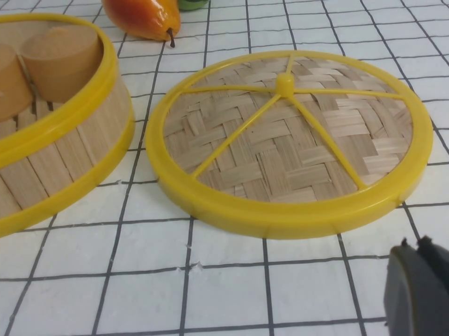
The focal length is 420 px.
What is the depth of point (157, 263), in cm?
25.8
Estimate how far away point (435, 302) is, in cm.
8.5
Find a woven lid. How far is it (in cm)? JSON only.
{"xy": [287, 164], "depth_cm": 28.0}
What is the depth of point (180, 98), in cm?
35.7
